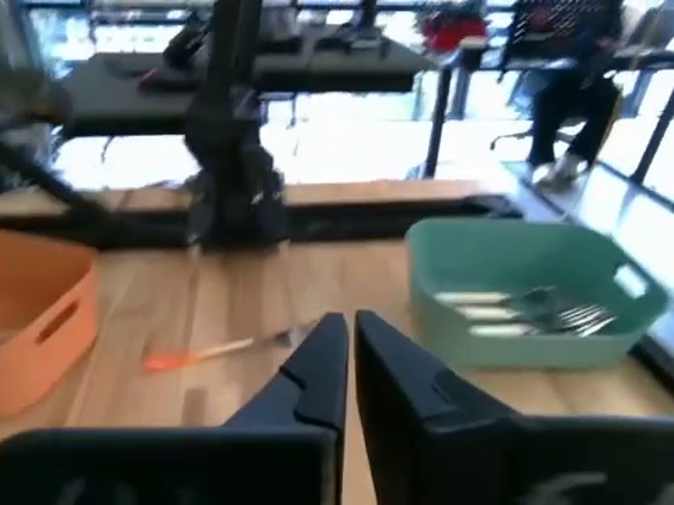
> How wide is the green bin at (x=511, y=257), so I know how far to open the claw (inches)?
About 8.3 in
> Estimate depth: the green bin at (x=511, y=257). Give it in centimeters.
About 48.0 cm
